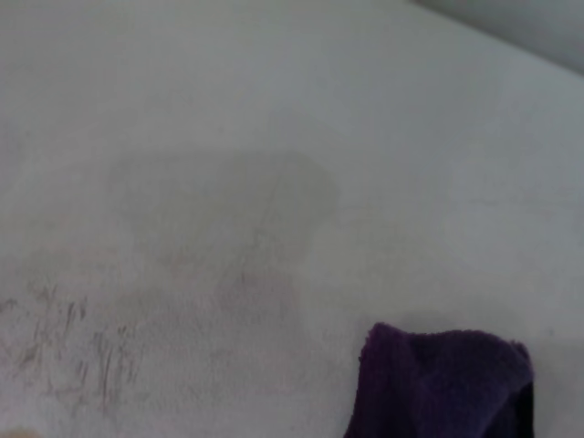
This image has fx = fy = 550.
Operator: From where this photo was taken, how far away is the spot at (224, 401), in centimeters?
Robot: The spot at (224, 401) sits about 25.0 cm away.
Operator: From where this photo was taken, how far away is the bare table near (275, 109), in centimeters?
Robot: The bare table near (275, 109) sits about 33.1 cm away.
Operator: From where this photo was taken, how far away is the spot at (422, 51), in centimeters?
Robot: The spot at (422, 51) sits about 36.7 cm away.
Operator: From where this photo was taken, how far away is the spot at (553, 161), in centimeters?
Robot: The spot at (553, 161) sits about 33.8 cm away.
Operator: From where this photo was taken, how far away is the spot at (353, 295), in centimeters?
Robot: The spot at (353, 295) sits about 28.0 cm away.
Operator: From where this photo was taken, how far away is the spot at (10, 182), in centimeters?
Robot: The spot at (10, 182) sits about 29.8 cm away.
